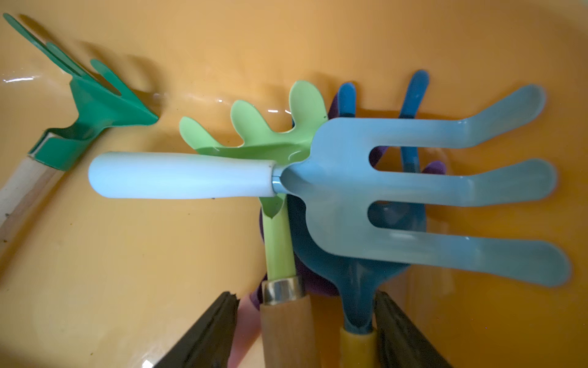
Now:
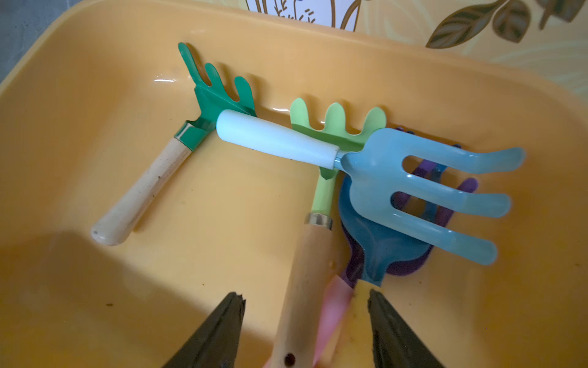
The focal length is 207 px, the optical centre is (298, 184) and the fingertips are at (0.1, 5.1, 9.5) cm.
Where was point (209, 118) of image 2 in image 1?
[90, 121]
